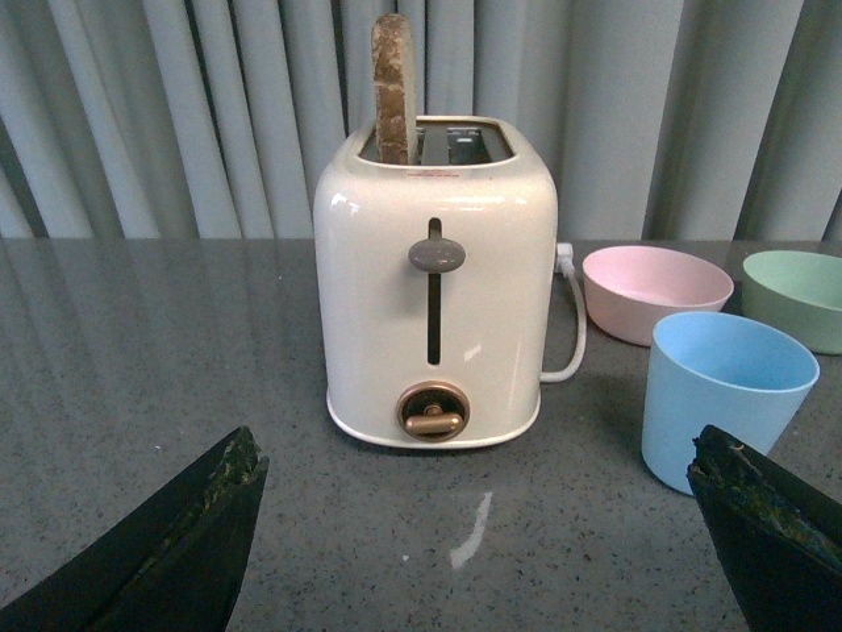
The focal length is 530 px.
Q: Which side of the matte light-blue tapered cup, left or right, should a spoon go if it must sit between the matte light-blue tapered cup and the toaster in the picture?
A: left
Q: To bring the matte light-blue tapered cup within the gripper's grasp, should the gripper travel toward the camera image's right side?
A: yes
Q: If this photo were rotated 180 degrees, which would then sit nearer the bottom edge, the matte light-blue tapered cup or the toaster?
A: the toaster
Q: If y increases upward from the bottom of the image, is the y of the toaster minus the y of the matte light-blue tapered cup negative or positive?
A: positive
